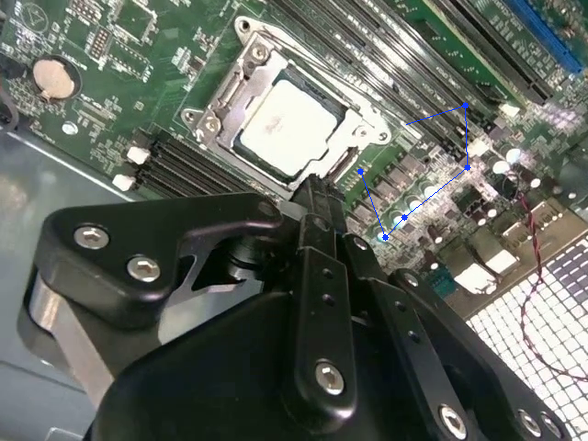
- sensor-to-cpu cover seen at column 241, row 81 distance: 7.3 in.
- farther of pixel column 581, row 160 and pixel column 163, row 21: Pixel column 581, row 160.
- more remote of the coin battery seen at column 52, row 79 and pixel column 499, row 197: Pixel column 499, row 197.
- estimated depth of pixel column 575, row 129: 8.1 in.
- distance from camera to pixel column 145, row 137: 7.5 in.
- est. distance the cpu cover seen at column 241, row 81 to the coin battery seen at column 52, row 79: 3.8 in.
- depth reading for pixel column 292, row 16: 6.9 in.
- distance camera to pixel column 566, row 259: 8.0 in.
